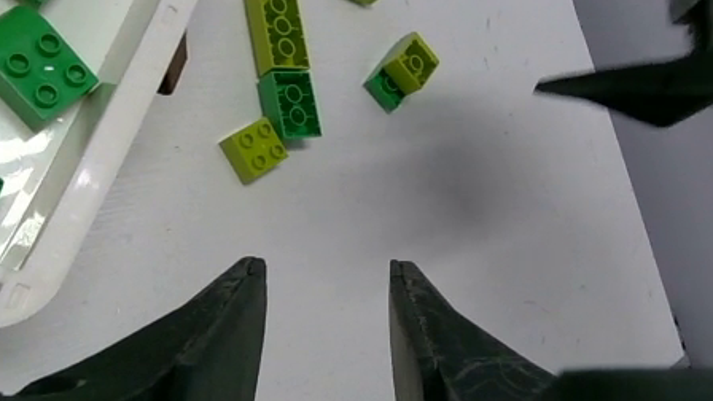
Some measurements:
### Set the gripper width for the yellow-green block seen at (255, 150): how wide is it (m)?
0.036 m

